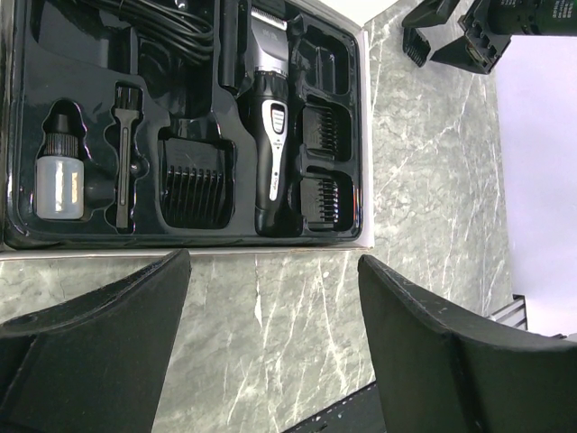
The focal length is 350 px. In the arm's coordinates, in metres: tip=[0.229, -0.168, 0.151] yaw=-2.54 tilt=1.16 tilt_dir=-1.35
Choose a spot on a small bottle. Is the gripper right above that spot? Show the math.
Small bottle: pixel (59, 179)
Spot straight below the gripper: (154, 260)
Offset right in the image ≈ -0.070 m
Offset up in the image ≈ 0.039 m
Image right, in the arm's axes = (cos(yaw), sin(yaw)) = (cos(-2.54), sin(-2.54)) = (-0.824, -0.566)
Image up, in the arm's axes = (-sin(yaw), cos(yaw)) = (0.566, -0.824)
Move = offset right · image right + offset up · image up = -0.070 · (-0.824, -0.566) + 0.039 · (0.566, -0.824) = (0.080, 0.007) m
Goal = tip + move = (0.229, -0.168) + (0.080, 0.007) = (0.309, -0.161) m
Distance to move = √(0.080² + 0.007²) = 0.080 m
Lined up (within 0.02 m)? 0.080 ≥ 0.02, so no
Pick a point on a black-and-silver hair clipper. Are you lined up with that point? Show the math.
Black-and-silver hair clipper: pixel (270, 135)
Spot straight below the gripper: (154, 260)
Offset right in the image ≈ 0.062 m
Offset up in the image ≈ 0.094 m
Image right, in the arm's axes = (cos(yaw), sin(yaw)) = (cos(-2.54), sin(-2.54)) = (-0.824, -0.566)
Image up, in the arm's axes = (-sin(yaw), cos(yaw)) = (0.566, -0.824)
Move = offset right · image right + offset up · image up = 0.062 · (-0.824, -0.566) + 0.094 · (0.566, -0.824) = (0.002, -0.113) m
Goal = tip + move = (0.229, -0.168) + (0.002, -0.113) = (0.231, -0.281) m
Distance to move = √(0.002² + (-0.113)²) = 0.113 m
Lined up (within 0.02 m)? 0.113 ≥ 0.02, so no
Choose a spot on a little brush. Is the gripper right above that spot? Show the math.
Little brush: pixel (123, 153)
Spot straight below the gripper: (154, 260)
Offset right in the image ≈ -0.040 m
Offset up in the image ≈ 0.058 m
Image right, in the arm's axes = (cos(yaw), sin(yaw)) = (cos(-2.54), sin(-2.54)) = (-0.824, -0.566)
Image up, in the arm's axes = (-sin(yaw), cos(yaw)) = (0.566, -0.824)
Move = offset right · image right + offset up · image up = -0.040 · (-0.824, -0.566) + 0.058 · (0.566, -0.824) = (0.066, -0.025) m
Goal = tip + move = (0.229, -0.168) + (0.066, -0.025) = (0.295, -0.193) m
Distance to move = √(0.066² + (-0.025)²) = 0.071 m
Lined up (within 0.02 m)? 0.071 ≥ 0.02, so no
